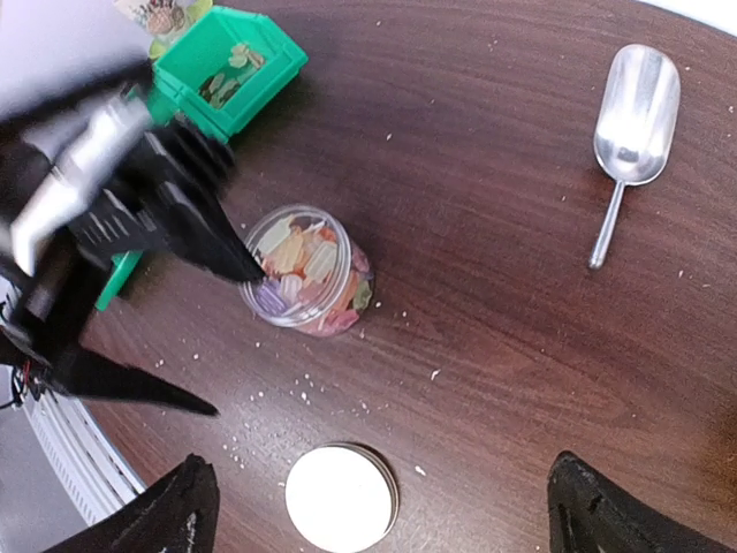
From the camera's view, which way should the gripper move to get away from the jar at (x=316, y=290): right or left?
Right
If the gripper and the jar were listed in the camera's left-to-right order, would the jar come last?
No
